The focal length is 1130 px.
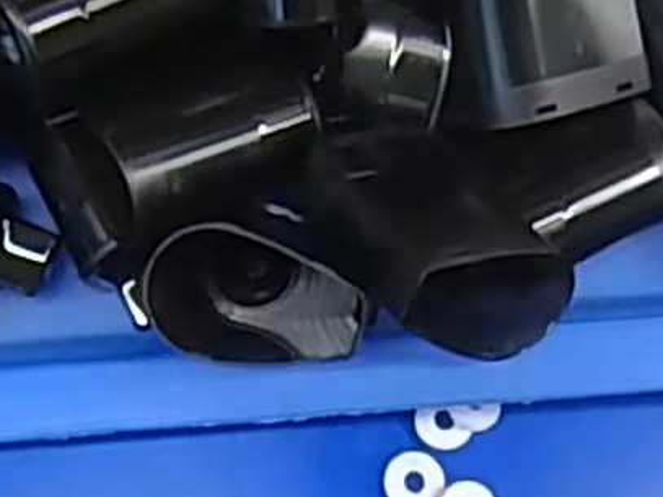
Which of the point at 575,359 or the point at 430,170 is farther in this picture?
the point at 575,359

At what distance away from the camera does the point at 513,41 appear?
0.715ft

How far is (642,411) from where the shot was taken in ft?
0.880

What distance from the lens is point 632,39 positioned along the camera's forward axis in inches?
8.78

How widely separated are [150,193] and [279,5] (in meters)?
0.046

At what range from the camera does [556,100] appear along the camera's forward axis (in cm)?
21.8

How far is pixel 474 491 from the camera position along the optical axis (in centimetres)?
25.7

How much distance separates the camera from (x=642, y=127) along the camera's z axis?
0.755 feet

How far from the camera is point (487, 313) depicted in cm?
20.3

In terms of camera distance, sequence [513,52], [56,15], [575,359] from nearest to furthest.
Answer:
[56,15], [513,52], [575,359]

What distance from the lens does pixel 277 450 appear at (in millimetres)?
273

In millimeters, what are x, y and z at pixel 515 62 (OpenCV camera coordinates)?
(35, -36, 219)

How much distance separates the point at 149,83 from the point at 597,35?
8.7cm

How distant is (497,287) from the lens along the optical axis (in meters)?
0.204

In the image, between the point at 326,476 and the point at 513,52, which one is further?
the point at 326,476

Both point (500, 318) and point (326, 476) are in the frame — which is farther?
point (326, 476)

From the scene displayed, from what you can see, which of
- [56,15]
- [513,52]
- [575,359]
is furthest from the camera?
[575,359]

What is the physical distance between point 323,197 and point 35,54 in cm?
5.6

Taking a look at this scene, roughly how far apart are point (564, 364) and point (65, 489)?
120mm

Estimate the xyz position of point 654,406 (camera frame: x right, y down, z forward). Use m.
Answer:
(0.076, 0.037, 0.269)

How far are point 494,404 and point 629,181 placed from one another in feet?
0.215

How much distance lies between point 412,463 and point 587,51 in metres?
0.101

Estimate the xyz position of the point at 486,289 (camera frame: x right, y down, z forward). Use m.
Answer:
(0.028, 0.007, 0.204)
